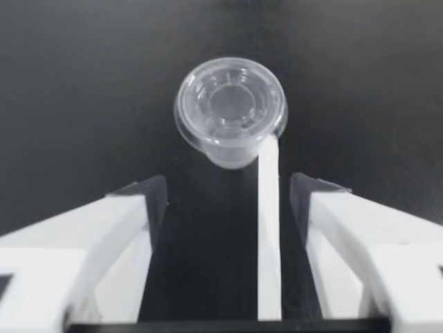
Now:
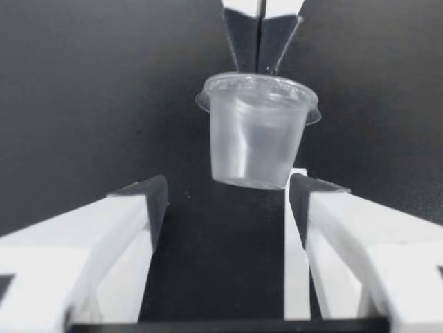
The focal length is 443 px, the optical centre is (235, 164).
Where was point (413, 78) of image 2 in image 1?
[365, 57]
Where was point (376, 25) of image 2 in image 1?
[335, 14]
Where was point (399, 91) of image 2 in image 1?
[352, 67]
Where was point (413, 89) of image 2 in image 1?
[364, 65]
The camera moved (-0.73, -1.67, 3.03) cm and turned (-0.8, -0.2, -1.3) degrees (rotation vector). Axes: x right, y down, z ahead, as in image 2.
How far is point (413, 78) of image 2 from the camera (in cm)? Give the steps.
Match in image 1: (365, 57)
Lens distortion: small
Without the rotation = (365, 57) rotated by (0.8, 0.2, 1.3) degrees = (370, 53)
Disparity in x = 370 - 413 = -43 px
Pixels from centre = 370 - 235 = 135 px
Depth = (focal length · move right - pixels from centre · move ahead) / disparity = (443 · (-0.73) - 135 · 3.03) / (-43) = (-323.39 - 409.05) / (-43) = -732.44 / (-43) = 17.0 cm
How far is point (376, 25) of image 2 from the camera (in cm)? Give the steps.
Match in image 1: (335, 14)
Lens distortion: small
Without the rotation = (335, 14) rotated by (0.8, 0.2, 1.3) degrees = (341, 9)
Disparity in x = 341 - 376 = -35 px
Pixels from centre = 341 - 235 = 106 px
Depth = (focal length · move right - pixels from centre · move ahead) / disparity = (443 · (-0.73) - 106 · 3.03) / (-35) = (-323.39 - 321.18) / (-35) = -644.57 / (-35) = 18.4 cm
